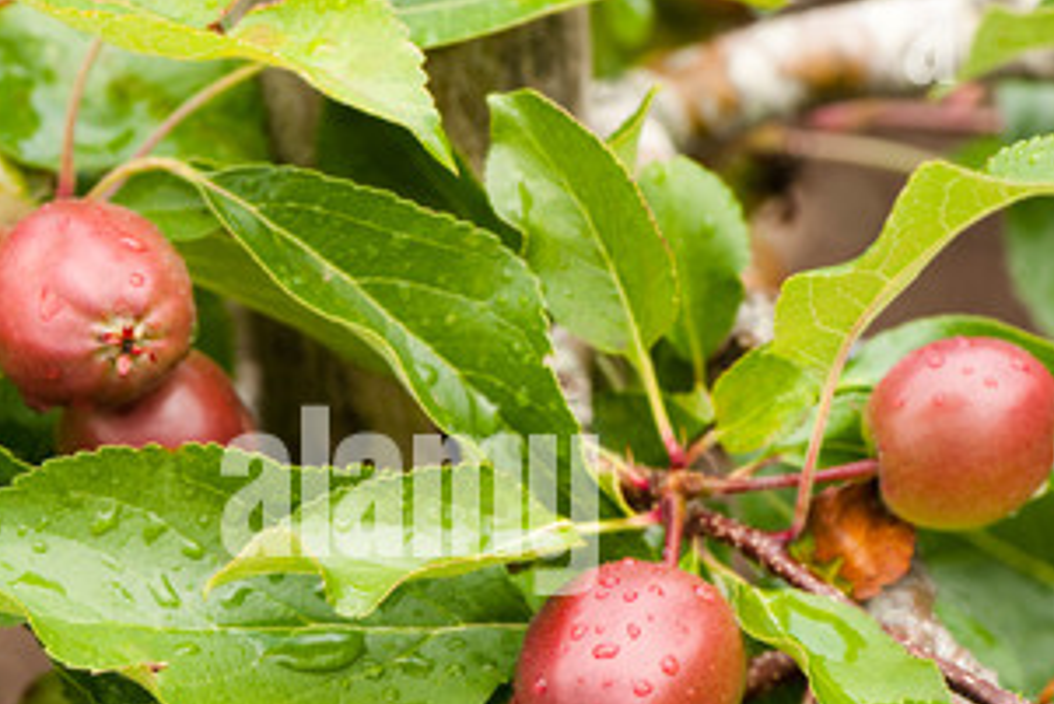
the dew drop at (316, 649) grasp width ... 0.6 cm
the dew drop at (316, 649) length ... 1.5 cm
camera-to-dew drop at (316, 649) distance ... 38.9 cm
